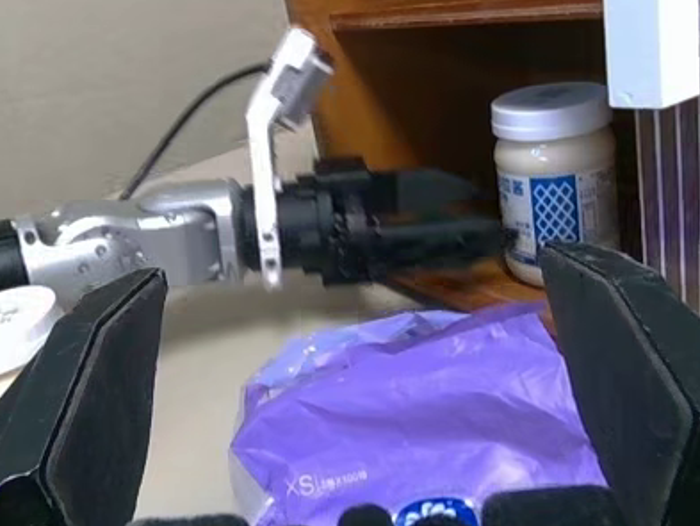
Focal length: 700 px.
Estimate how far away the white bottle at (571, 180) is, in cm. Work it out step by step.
Real size: about 4.8 cm
Opposite edges: (500, 188), (613, 176)
Apparent size = sqrt((613 - 500)^2 + (188 - 176)^2) = 114 px
Depth = focal length * real size / apparent size = 700 * 4.8 / 114 = 29.5 cm
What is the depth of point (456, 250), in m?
0.33
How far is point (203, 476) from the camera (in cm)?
28.0
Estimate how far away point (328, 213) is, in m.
0.33
